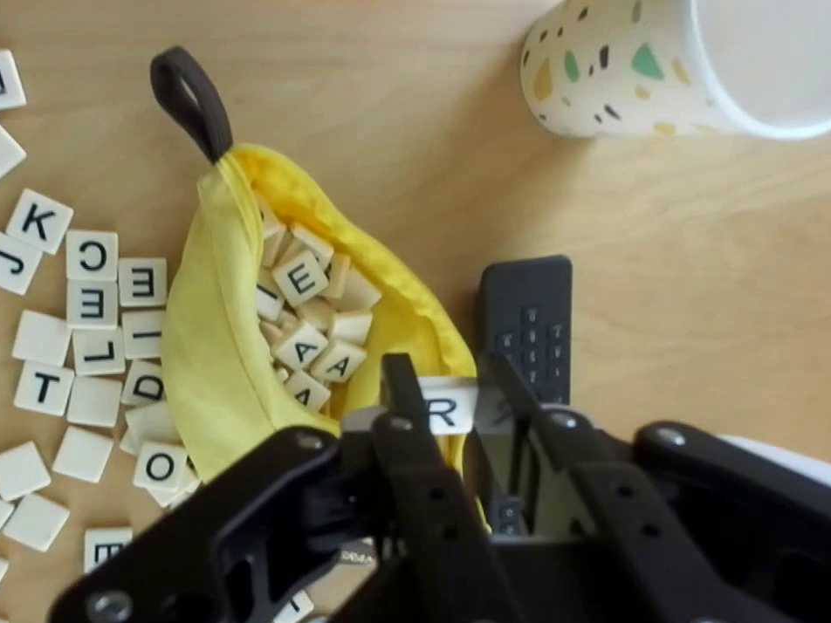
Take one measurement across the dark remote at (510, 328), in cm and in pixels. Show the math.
Real size: about 4.5 cm
Opposite edges: (476, 328), (571, 329)
Size in the image = sqrt((571 - 476)^2 + (329 - 328)^2) = 95 px
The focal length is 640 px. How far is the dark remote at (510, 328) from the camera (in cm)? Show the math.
Depth = focal length * real size / size in the image = 640 * 4.5 / 95 = 30.3 cm
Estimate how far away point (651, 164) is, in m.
0.323
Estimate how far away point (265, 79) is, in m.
0.264
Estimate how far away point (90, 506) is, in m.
0.268
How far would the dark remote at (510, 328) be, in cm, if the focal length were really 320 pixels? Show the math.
Depth = focal length * real size / size in the image = 320 * 4.5 / 95 = 15.2 cm
